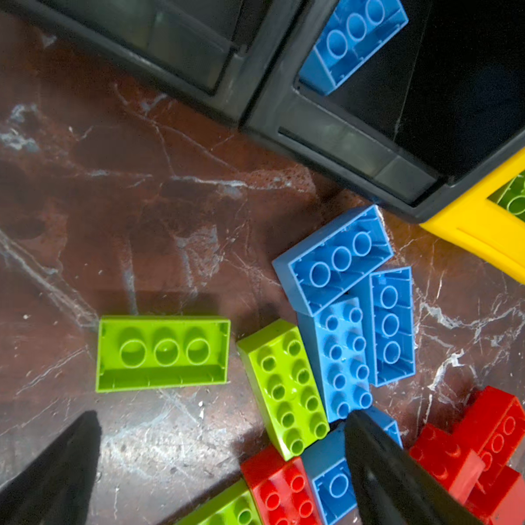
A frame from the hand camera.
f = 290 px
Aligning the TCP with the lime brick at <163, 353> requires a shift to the left.
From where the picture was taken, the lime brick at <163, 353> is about 15.0 cm away.
